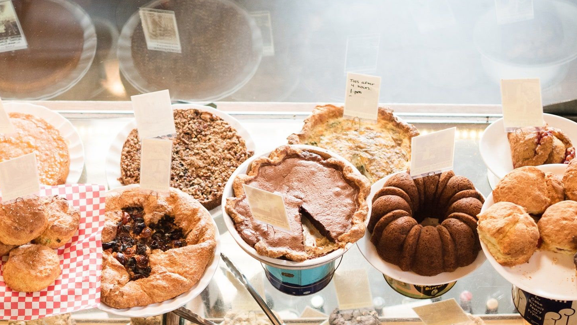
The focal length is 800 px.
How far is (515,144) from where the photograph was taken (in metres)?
2.62

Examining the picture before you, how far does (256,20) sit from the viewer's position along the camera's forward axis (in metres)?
3.33

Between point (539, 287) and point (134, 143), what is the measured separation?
4.54 feet

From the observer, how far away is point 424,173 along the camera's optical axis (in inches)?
95.8

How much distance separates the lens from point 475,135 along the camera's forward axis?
115 inches

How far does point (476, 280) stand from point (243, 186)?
2.57 ft

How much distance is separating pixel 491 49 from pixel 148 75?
4.38 feet

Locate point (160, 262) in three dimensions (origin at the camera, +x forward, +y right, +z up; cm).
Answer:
(227, -37, -29)

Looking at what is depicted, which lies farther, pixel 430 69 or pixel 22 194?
pixel 430 69

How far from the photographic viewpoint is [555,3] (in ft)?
9.70

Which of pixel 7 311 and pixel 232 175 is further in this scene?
pixel 232 175

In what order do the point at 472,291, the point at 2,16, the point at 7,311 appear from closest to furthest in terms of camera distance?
the point at 7,311, the point at 472,291, the point at 2,16

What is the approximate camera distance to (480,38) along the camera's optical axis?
124 inches

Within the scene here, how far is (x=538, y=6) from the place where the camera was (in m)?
3.00

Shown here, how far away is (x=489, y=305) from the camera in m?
2.51

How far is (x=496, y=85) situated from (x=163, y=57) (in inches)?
50.7

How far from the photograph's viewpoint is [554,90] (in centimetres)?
289

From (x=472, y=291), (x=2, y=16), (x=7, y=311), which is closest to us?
(x=7, y=311)

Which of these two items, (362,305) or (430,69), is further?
(430,69)

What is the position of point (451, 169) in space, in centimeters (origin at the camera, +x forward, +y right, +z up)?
(247, 49, -2)

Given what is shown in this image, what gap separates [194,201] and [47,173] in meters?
0.52

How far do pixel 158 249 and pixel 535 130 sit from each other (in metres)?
1.24

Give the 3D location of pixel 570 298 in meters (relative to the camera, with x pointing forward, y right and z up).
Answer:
(2.21, 0.75, -0.36)
